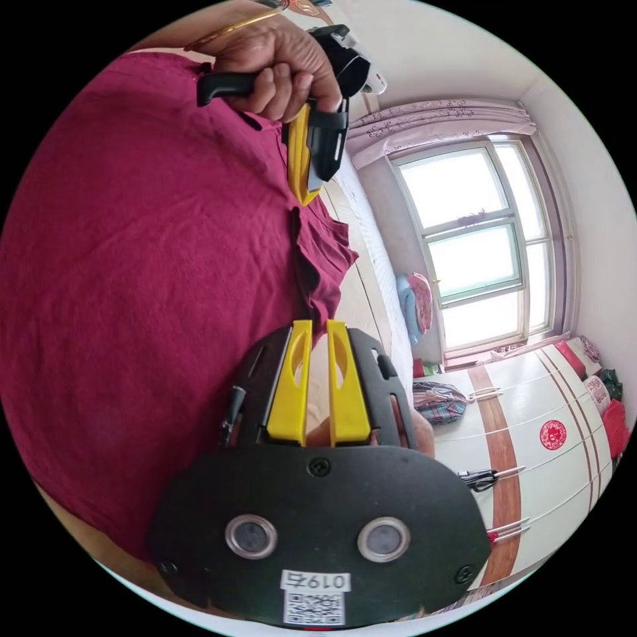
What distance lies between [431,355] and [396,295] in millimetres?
2082

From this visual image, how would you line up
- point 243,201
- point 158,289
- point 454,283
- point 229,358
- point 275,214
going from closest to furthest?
point 158,289, point 229,358, point 243,201, point 275,214, point 454,283

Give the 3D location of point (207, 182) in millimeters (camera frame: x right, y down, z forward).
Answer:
(-130, -165, 160)

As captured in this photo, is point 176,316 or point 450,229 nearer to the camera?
point 176,316

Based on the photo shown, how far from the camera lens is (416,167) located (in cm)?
220.0

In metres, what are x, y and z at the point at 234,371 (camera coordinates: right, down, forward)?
(-0.083, 0.048, 0.173)

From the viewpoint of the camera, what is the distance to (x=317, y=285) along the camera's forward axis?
295mm

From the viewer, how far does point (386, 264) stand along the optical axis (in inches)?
78.47

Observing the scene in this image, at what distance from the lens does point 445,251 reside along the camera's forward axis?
2.69m

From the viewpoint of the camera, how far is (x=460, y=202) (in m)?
2.19

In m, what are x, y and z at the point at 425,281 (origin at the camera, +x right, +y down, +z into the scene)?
(1.526, -0.593, 2.349)

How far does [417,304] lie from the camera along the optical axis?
234.2 centimetres

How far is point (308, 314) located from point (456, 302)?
374.8 centimetres

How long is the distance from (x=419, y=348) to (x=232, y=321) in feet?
12.65

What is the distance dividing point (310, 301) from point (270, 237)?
0.12m

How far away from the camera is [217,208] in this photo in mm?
176

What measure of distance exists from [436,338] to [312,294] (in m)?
3.77

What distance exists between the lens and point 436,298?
293.0 centimetres

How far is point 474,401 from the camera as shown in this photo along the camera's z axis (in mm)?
2038

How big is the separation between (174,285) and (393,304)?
190.3cm

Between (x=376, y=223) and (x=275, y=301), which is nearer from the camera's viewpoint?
(x=275, y=301)

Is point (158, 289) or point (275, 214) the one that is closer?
point (158, 289)

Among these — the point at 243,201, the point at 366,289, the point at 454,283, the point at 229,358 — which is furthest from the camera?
the point at 454,283
